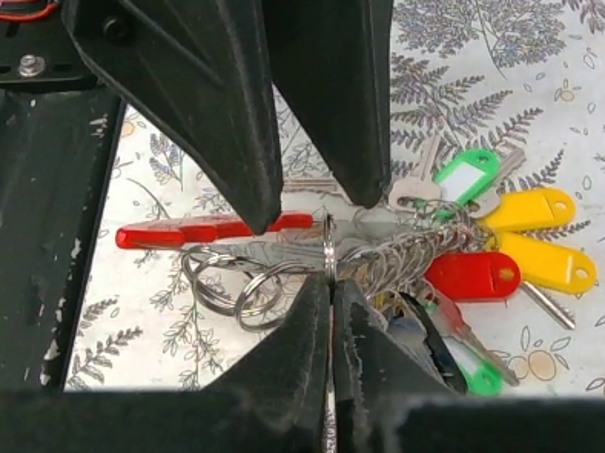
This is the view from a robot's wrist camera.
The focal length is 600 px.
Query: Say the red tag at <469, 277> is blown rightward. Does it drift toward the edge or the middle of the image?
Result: The edge.
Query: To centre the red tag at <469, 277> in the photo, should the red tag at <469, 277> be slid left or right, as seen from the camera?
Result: Left.
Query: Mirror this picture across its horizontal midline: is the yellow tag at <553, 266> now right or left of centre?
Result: Right.
